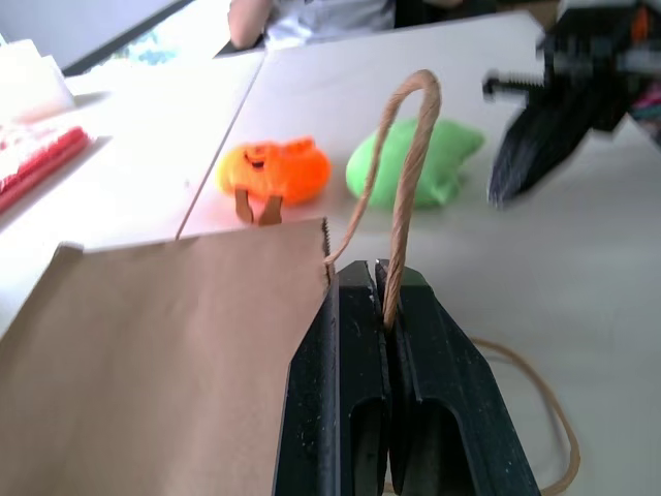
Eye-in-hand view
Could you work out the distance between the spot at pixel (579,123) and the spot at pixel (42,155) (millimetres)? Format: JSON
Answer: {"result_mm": 496}
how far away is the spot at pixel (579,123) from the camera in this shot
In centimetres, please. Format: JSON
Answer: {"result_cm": 21}
